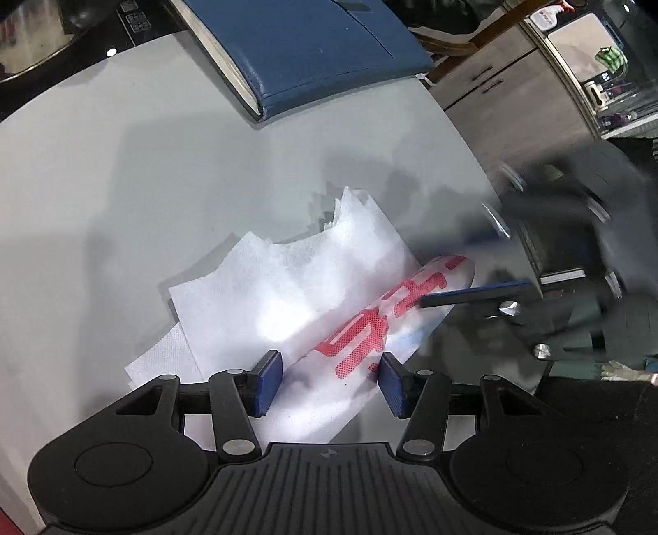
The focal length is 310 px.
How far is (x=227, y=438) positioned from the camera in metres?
0.07

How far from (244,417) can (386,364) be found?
67mm

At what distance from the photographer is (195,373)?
0.12 meters

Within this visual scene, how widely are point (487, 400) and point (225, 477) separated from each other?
0.07 metres

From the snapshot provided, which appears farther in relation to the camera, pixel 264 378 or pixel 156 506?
pixel 264 378

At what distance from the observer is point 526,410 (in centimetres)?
7.1

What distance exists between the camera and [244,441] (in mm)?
64

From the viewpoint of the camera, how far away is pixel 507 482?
4.5cm

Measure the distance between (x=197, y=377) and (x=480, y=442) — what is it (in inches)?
4.31

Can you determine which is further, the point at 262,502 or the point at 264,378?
the point at 264,378

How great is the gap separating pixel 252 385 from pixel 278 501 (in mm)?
55

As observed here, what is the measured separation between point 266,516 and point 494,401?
0.07 metres

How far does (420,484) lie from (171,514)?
0.05 m

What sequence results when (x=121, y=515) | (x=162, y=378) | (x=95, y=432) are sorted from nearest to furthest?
(x=121, y=515) → (x=95, y=432) → (x=162, y=378)

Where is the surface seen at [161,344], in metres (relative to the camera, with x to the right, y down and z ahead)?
(-0.067, 0.023, 0.112)

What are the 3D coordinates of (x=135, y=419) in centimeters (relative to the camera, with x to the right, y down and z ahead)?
(-4.9, 3.4, 6.3)

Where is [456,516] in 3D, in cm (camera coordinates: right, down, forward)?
(2.3, 4.1, 4.0)

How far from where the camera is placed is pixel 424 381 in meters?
0.10

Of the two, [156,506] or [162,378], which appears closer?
[156,506]

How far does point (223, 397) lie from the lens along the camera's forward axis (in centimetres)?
8.3

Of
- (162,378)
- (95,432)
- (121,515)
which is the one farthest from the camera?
(162,378)

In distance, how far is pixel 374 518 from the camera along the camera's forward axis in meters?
0.04

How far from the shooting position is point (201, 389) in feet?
0.29
